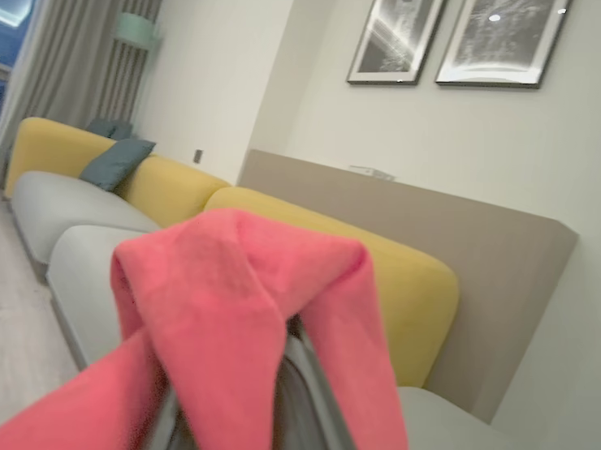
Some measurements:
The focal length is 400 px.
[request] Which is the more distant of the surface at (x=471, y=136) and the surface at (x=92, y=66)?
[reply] Looks like the surface at (x=92, y=66).
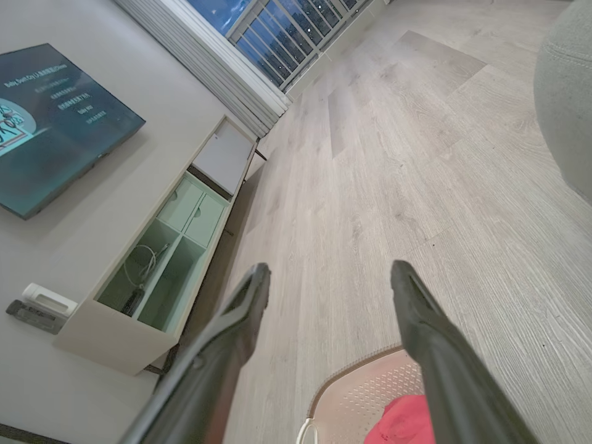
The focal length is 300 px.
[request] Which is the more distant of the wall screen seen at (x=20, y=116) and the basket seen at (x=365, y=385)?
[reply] Looks like the wall screen.
